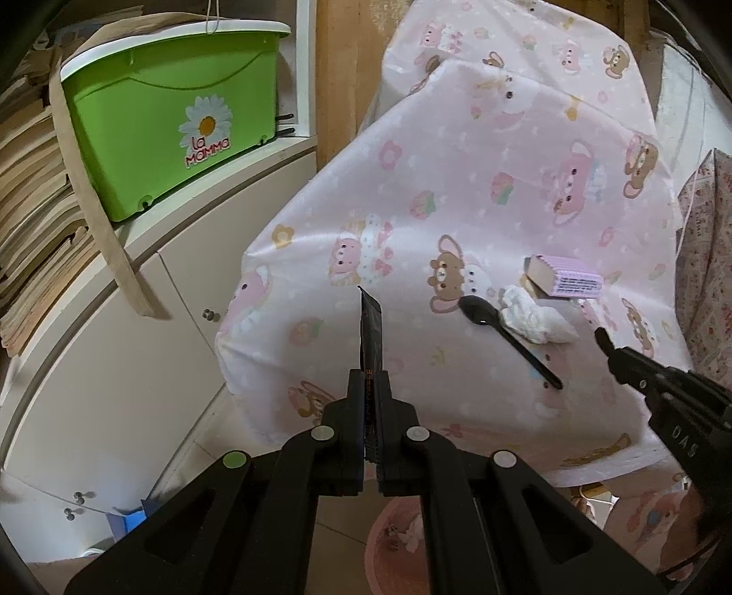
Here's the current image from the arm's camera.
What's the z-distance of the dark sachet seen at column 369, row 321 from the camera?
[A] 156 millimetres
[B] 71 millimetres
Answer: A
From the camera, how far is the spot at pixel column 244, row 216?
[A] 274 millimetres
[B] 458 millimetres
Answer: B
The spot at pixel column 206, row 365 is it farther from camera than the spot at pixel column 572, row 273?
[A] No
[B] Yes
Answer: B
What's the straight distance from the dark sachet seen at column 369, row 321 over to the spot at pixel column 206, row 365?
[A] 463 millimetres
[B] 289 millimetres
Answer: A
